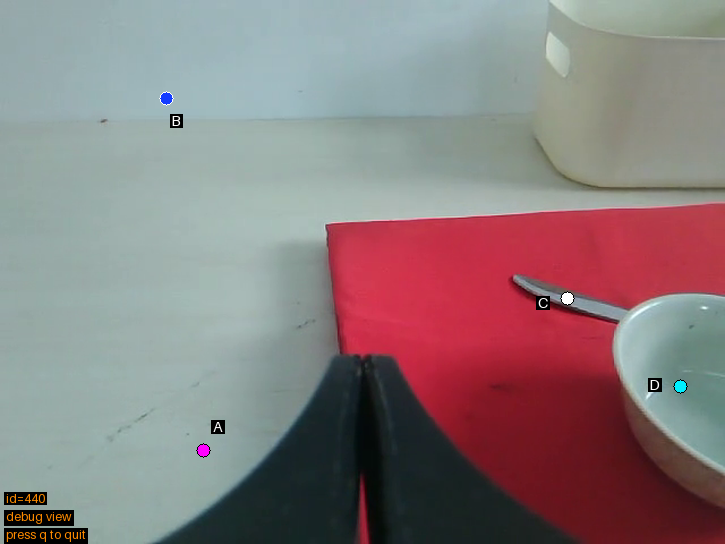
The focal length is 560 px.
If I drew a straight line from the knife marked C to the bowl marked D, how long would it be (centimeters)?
8.1cm

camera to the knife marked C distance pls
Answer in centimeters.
36.5cm

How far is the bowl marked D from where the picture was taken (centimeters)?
30.9cm

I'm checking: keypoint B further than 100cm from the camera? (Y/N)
N

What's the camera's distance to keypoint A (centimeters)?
29.7cm

